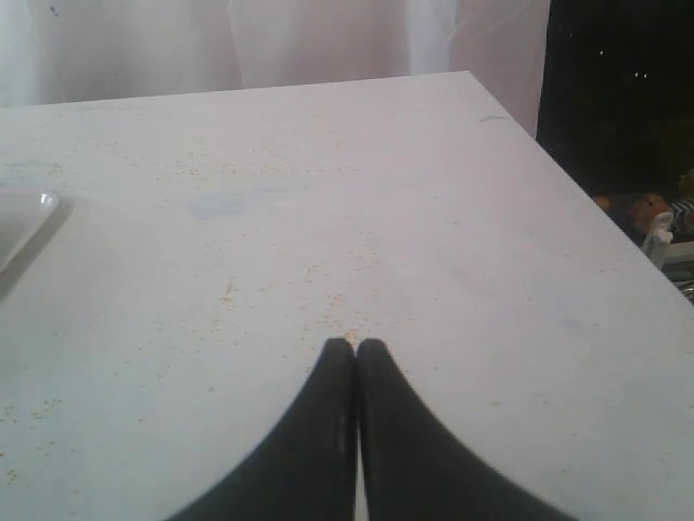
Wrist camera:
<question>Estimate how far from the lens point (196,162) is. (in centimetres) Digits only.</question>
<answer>53.0</answer>
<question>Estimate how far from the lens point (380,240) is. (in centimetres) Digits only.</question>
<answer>41.4</answer>
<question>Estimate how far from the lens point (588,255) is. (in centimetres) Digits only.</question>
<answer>38.9</answer>
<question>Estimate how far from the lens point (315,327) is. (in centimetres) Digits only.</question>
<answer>34.2</answer>
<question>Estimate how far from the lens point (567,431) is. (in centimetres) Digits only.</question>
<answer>27.6</answer>
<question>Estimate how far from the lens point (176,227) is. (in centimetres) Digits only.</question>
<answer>43.9</answer>
